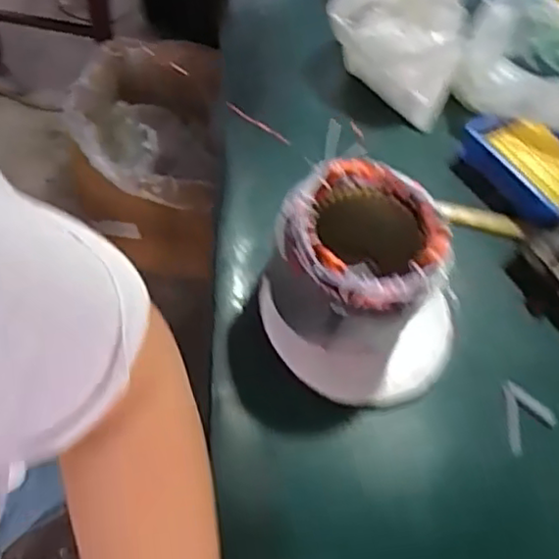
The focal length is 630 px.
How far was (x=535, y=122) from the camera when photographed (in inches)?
32.96

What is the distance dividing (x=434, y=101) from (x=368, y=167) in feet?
0.985

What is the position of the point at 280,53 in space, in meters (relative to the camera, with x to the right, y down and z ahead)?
(0.002, -0.358, 0.972)

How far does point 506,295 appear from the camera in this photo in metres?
0.832

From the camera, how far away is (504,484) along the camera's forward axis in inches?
29.54

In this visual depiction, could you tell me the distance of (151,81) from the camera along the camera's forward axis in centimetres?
137.0

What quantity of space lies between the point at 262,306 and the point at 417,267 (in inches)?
8.39

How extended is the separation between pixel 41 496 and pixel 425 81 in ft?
2.180

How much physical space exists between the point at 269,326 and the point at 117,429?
0.424 metres

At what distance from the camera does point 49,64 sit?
1765 mm

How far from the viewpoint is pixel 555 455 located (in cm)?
74.7

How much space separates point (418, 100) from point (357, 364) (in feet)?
1.221

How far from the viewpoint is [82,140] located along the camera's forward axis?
1.179m

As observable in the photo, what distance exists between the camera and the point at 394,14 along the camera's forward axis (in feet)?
2.911

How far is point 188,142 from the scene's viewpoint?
1.443 metres

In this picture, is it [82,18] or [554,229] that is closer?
[554,229]

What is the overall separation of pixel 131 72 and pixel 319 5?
0.547 metres

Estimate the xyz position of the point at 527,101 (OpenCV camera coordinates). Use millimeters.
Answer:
(296, -224, 820)

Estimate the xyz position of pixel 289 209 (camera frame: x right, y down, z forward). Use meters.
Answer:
(0.007, -0.071, 0.619)
